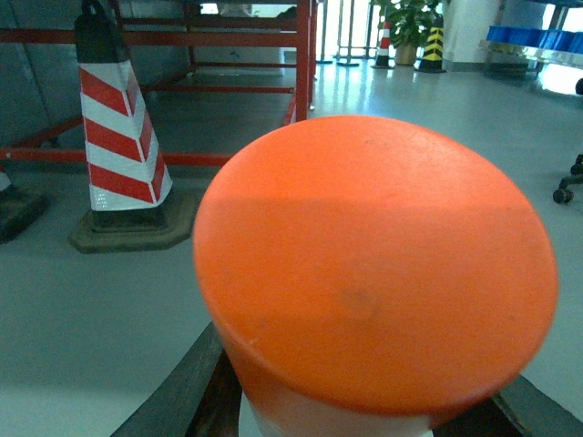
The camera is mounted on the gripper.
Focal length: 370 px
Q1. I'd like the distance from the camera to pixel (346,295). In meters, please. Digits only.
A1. 0.067

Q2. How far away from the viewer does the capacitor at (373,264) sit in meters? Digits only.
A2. 0.070

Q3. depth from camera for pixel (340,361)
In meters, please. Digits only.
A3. 0.064

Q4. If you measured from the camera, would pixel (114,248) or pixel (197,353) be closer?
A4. pixel (197,353)

